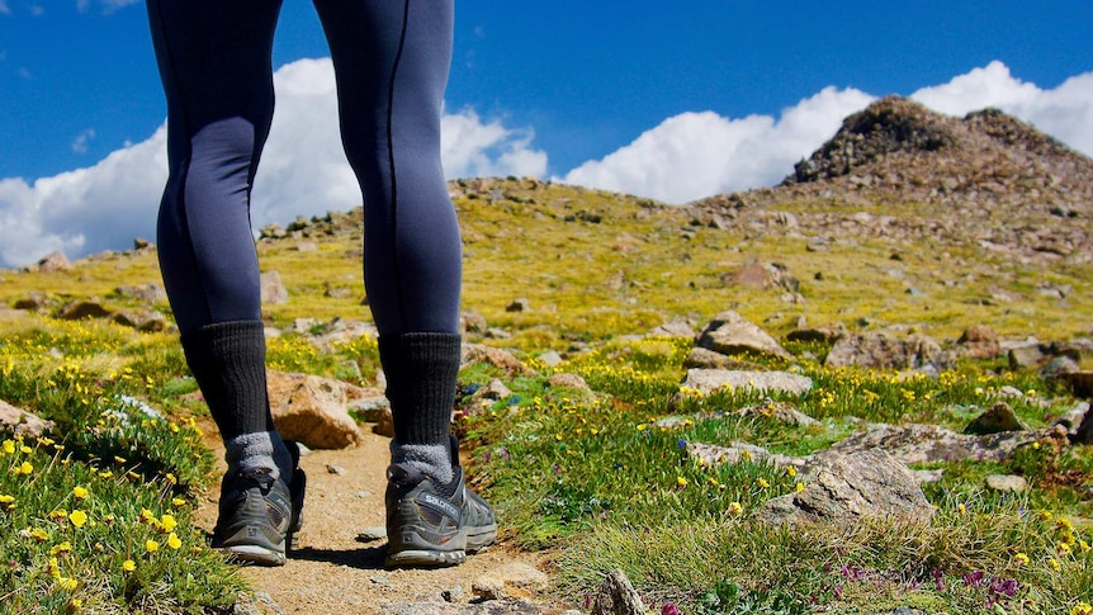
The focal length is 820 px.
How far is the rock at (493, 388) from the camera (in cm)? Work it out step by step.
Endpoints: (475, 394), (511, 393)
Physical size: about 27.7 cm
Size in the image = sqrt((511 - 475)^2 + (394 - 393)^2) = 36 px
Depth = focal length * physical size / size in the image = 820 * 27.7 / 36 = 630.9 cm
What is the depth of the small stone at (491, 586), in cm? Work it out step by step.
Endpoints: (471, 588), (506, 588)
Physical size: about 10.6 cm
Size in the image = 506 - 471 = 35 px
Depth = focal length * physical size / size in the image = 820 * 10.6 / 35 = 248.3 cm
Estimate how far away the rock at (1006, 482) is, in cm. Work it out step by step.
Endpoints: (984, 481), (1027, 485)
Physical size: about 21.5 cm
Size in the image = sqrt((1027 - 984)^2 + (485 - 481)^2) = 43 px
Depth = focal length * physical size / size in the image = 820 * 21.5 / 43 = 410.0 cm
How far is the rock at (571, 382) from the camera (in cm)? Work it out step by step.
Endpoints: (547, 381), (589, 386)
Physical size: about 35.8 cm
Size in the image = sqrt((589 - 547)^2 + (386 - 381)^2) = 42 px
Depth = focal length * physical size / size in the image = 820 * 35.8 / 42 = 699.0 cm
